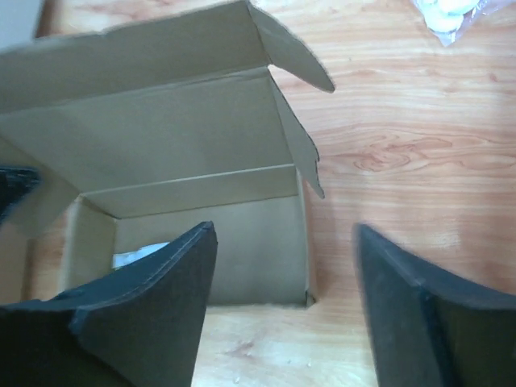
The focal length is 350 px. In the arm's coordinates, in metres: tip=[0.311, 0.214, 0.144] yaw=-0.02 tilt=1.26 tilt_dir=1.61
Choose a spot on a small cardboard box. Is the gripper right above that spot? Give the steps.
Small cardboard box: pixel (139, 109)
Spot straight below the gripper: (308, 273)
Error right in the picture ≈ -0.079 m
Error up in the picture ≈ 0.076 m
Picture right, in the arm's axes = (cos(yaw), sin(yaw)) = (cos(-0.02), sin(-0.02)) = (1.000, -0.020)
Picture up, in the arm's axes = (-sin(yaw), cos(yaw)) = (0.020, 1.000)
Move = error right × picture right + error up × picture up = -0.079 × (1.000, -0.020) + 0.076 × (0.020, 1.000) = (-0.077, 0.078) m
Goal = tip + move = (0.311, 0.214) + (-0.077, 0.078) = (0.234, 0.292) m
Length of the move = √((-0.077)² + 0.078²) = 0.110 m
Lined up (within 0.02 m)? 0.110 ≥ 0.02, so no
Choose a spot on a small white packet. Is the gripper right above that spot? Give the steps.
Small white packet: pixel (450, 15)
Spot straight below the gripper: (308, 273)
Error right in the picture ≈ 0.141 m
Error up in the picture ≈ 0.239 m
Picture right, in the arm's axes = (cos(yaw), sin(yaw)) = (cos(-0.02), sin(-0.02)) = (1.000, -0.020)
Picture up, in the arm's axes = (-sin(yaw), cos(yaw)) = (0.020, 1.000)
Move = error right × picture right + error up × picture up = 0.141 × (1.000, -0.020) + 0.239 × (0.020, 1.000) = (0.146, 0.236) m
Goal = tip + move = (0.311, 0.214) + (0.146, 0.236) = (0.457, 0.450) m
Length of the move = √(0.146² + 0.236²) = 0.278 m
Lined up (within 0.02 m)? 0.278 ≥ 0.02, so no
